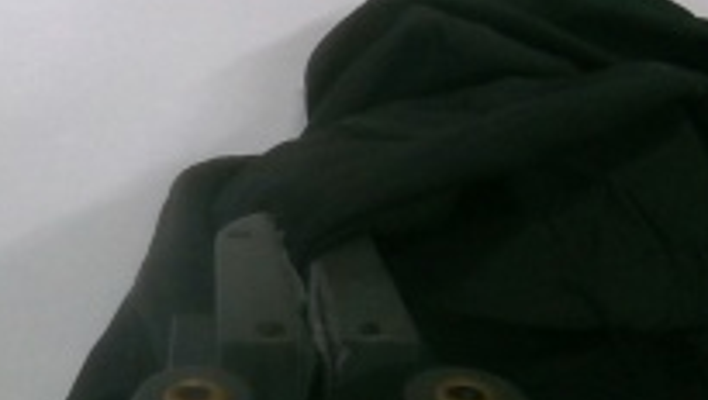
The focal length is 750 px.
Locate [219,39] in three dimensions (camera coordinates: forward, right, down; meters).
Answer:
(0.258, -0.047, -0.055)

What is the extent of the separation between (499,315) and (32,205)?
125mm

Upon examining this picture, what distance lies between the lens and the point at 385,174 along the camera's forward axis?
120mm

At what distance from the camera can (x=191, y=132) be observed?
0.744ft

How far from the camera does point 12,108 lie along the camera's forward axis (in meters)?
0.209

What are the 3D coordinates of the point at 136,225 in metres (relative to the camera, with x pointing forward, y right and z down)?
(0.199, -0.060, 0.007)

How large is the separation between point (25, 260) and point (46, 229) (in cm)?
1.1

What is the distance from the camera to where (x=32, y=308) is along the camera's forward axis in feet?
0.568

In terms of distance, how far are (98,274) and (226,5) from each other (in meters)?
0.125

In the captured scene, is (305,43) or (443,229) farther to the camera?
(305,43)

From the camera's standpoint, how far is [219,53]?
0.829 feet

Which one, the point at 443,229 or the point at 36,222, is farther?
the point at 36,222

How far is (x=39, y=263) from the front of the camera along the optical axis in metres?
0.181

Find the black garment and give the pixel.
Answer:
(554, 112)

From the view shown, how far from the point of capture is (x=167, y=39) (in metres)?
0.249

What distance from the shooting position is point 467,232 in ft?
0.480

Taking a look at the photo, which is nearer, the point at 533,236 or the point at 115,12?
the point at 533,236

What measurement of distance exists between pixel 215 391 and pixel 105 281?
124mm
